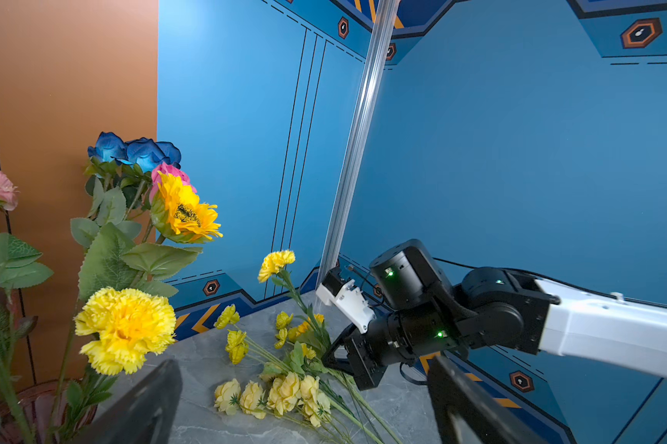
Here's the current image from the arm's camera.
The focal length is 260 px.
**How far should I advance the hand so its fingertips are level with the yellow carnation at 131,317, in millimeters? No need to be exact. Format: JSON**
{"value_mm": 92}

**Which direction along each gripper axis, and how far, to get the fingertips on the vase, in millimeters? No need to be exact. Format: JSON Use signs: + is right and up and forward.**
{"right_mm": -295, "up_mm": -197, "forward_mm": 109}

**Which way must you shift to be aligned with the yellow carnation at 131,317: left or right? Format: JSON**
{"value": "left"}

